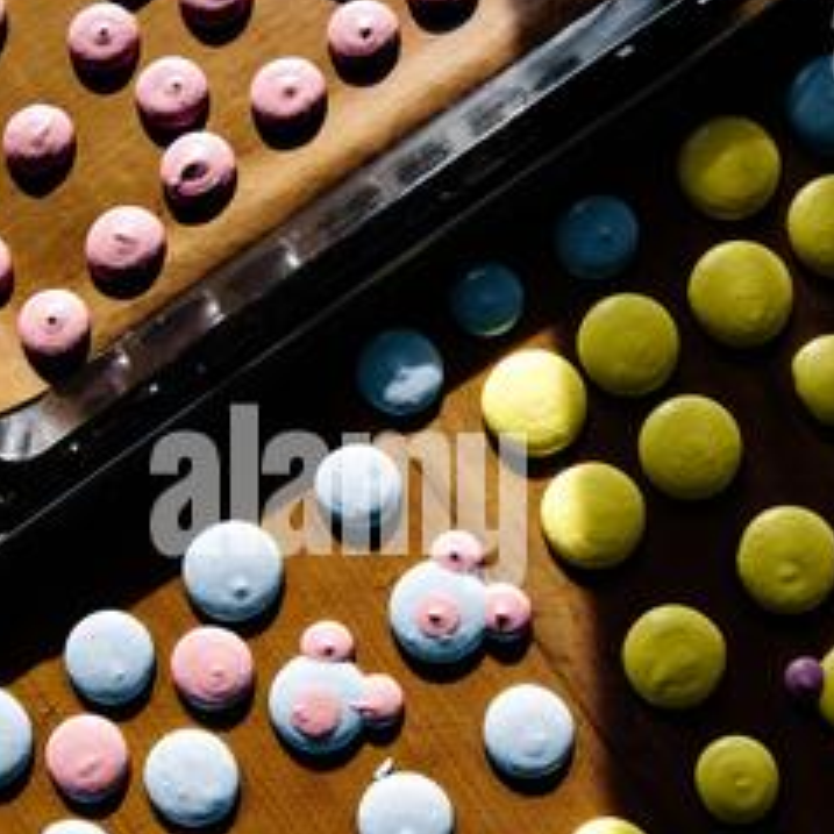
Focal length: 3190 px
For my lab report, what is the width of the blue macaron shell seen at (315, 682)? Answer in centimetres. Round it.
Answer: About 4 centimetres.
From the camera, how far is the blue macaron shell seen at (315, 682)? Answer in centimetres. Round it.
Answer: About 120 centimetres.
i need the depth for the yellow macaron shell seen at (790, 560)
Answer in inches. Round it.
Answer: About 47 inches.
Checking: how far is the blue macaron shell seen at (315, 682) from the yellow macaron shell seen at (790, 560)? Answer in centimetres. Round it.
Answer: About 18 centimetres.
